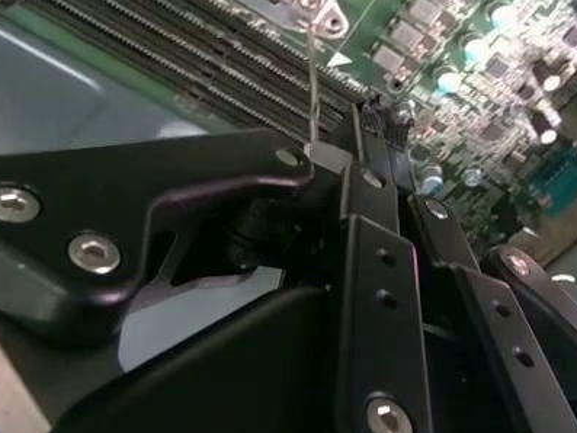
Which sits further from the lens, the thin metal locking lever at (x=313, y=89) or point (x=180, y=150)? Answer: the thin metal locking lever at (x=313, y=89)
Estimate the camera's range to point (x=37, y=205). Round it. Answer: 8cm
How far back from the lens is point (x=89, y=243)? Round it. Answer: 8cm
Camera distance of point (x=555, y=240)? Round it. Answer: 22cm
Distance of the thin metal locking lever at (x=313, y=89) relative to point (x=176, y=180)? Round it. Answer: 12cm
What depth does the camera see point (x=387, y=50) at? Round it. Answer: 20cm
